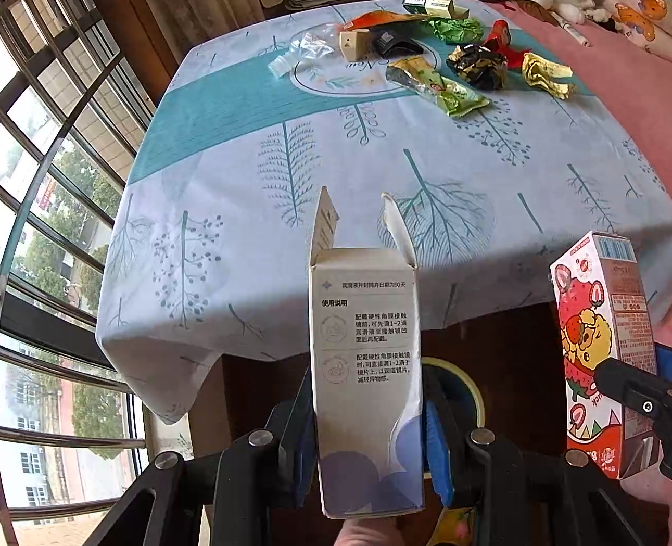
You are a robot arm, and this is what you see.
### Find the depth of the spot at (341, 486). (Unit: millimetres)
84

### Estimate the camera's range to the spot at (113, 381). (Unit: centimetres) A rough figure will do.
51

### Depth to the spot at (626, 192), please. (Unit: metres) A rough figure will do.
0.22

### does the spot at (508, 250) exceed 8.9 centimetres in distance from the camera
Yep.

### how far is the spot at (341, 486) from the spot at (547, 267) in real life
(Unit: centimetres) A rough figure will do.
25

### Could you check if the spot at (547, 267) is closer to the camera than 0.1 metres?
Nope.

